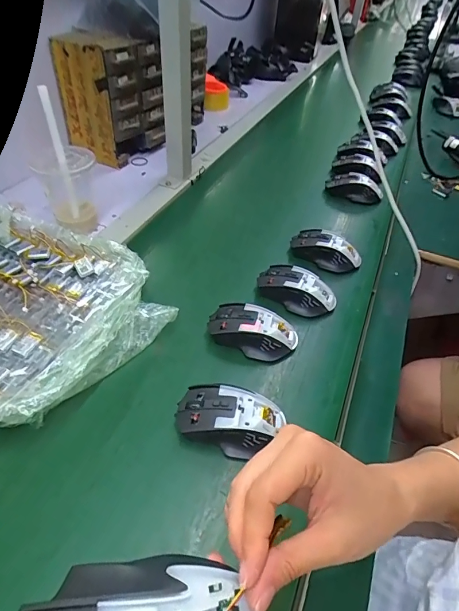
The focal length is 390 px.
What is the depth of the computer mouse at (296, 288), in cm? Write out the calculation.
Edge pixels: (263, 271), (332, 311)
Physical size ≈ 11.7 cm
Apparent size = sqrt((332 - 263)^2 + (311 - 271)^2) = 80 px
Depth = focal length * physical size / apparent size = 390 * 11.7 / 80 = 57.0 cm
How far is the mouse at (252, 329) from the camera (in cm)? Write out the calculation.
Edge pixels: (213, 312), (294, 351)
Physical size ≈ 11.6 cm
Apparent size = sqrt((294 - 213)^2 + (351 - 312)^2) = 90 px
Depth = focal length * physical size / apparent size = 390 * 11.6 / 90 = 50.3 cm
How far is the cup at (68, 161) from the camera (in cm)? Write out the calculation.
Edge pixels: (39, 85), (94, 230)
Physical size ≈ 23.2 cm
Apparent size = sqrt((94 - 39)^2 + (230 - 85)^2) = 155 px
Depth = focal length * physical size / apparent size = 390 * 23.2 / 155 = 58.4 cm
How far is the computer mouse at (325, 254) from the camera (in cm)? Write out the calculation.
Edge pixels: (293, 237), (360, 265)
Physical size ≈ 12.1 cm
Apparent size = sqrt((360 - 293)^2 + (265 - 237)^2) = 73 px
Depth = focal length * physical size / apparent size = 390 * 12.1 / 73 = 64.6 cm
